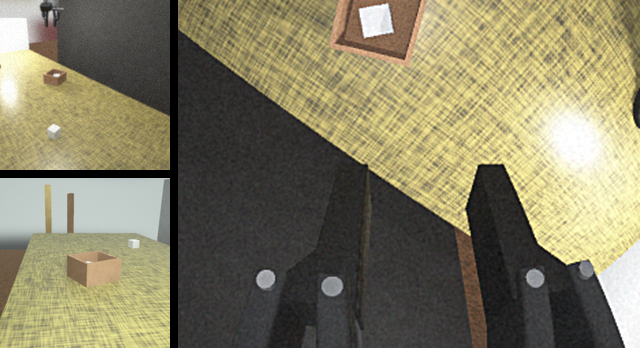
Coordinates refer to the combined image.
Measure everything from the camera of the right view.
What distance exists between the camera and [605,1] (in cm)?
28.1

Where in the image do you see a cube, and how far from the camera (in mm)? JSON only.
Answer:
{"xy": [376, 19], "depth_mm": 276}

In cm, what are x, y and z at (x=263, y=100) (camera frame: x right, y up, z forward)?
(-51.7, 25.4, 91.8)

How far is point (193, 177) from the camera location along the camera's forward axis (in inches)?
20.69

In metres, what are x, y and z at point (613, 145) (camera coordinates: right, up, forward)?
(0.334, 0.037, 0.392)

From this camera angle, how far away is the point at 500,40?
1.045ft

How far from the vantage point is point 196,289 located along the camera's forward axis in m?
0.39

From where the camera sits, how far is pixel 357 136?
1.263 feet

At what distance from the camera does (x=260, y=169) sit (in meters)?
0.70

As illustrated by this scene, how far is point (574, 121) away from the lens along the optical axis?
1.219 ft

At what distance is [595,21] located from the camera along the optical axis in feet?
0.97

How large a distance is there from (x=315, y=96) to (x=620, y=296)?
703mm
